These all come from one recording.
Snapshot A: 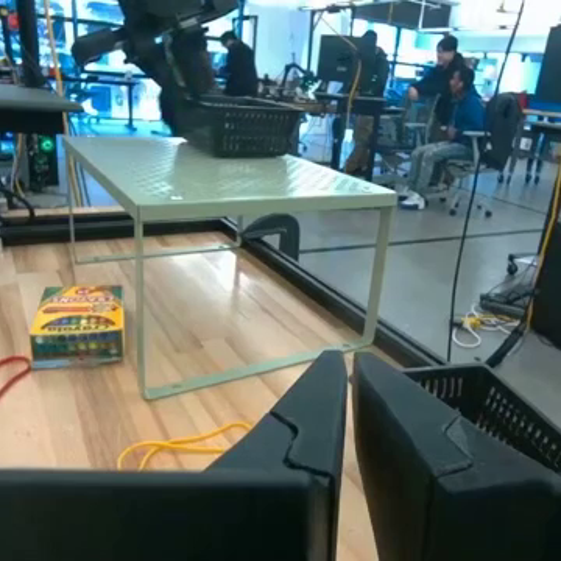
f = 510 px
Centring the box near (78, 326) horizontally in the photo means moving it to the right.
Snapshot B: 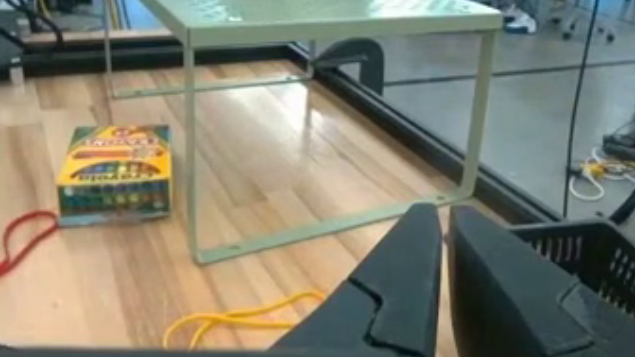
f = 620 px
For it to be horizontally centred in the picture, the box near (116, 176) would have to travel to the right.
